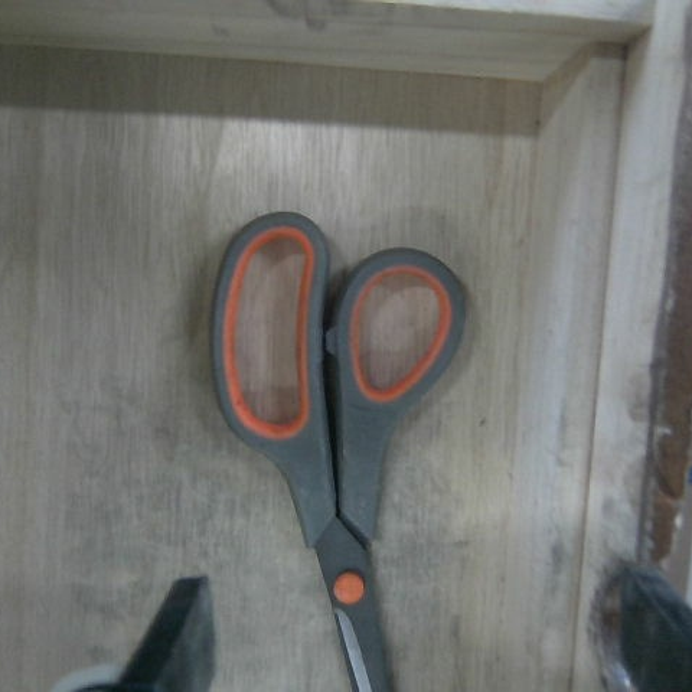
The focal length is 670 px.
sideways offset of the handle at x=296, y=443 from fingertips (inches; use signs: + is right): -1.3
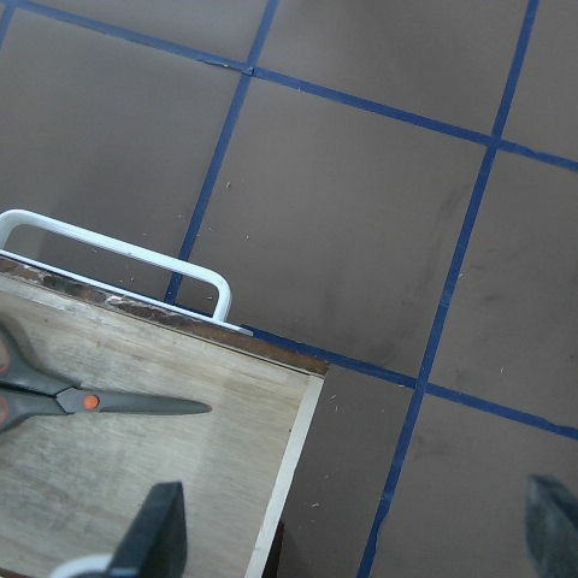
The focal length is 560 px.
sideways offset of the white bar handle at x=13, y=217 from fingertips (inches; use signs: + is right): -8.2
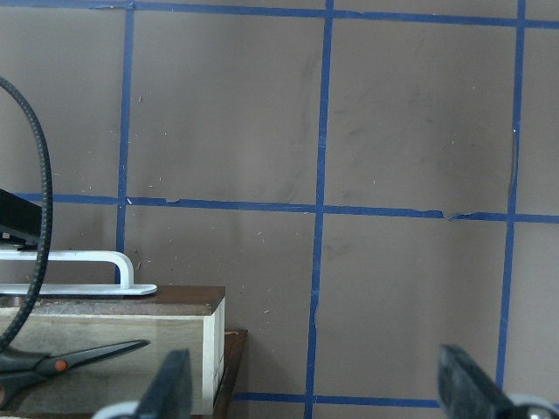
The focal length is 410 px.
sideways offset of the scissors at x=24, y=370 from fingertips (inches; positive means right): -8.3
